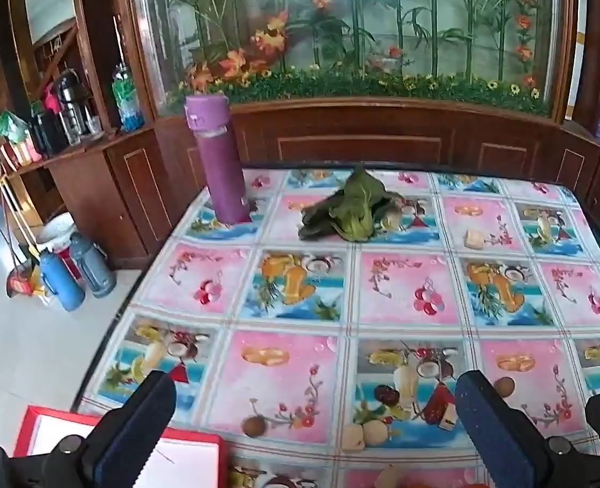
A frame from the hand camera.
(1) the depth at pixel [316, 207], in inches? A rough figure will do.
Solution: 18 inches.
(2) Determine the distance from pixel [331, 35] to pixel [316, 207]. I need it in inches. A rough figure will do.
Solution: 41 inches.
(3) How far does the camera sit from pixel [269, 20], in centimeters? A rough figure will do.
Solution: 109 centimeters.
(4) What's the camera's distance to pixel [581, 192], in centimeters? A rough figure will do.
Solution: 112 centimeters.
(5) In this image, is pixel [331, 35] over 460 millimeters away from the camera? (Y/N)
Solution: Y.
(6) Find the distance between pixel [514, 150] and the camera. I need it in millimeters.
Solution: 1191 millimeters.
